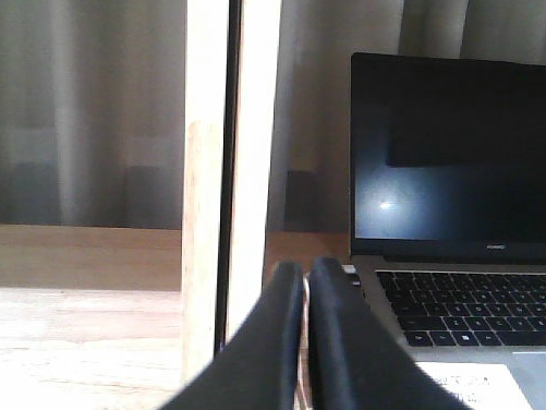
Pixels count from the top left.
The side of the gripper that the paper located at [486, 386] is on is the right.
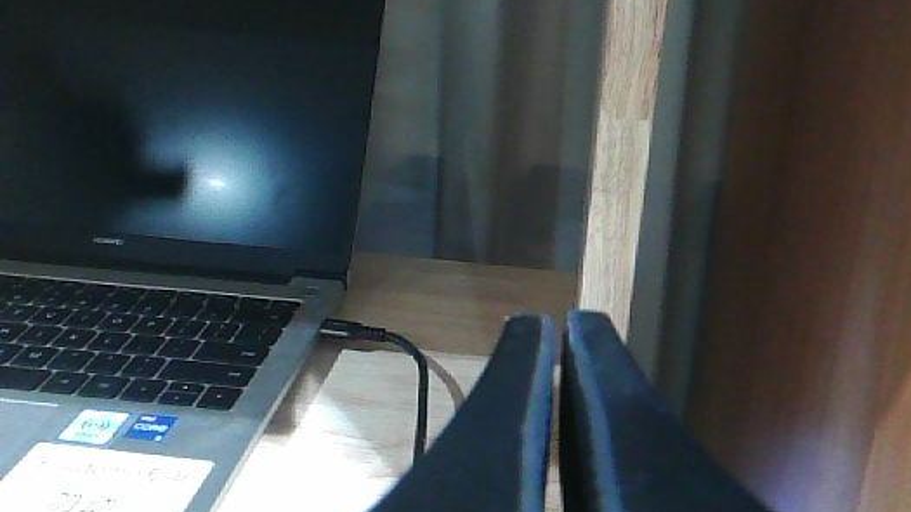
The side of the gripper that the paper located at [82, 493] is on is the left.
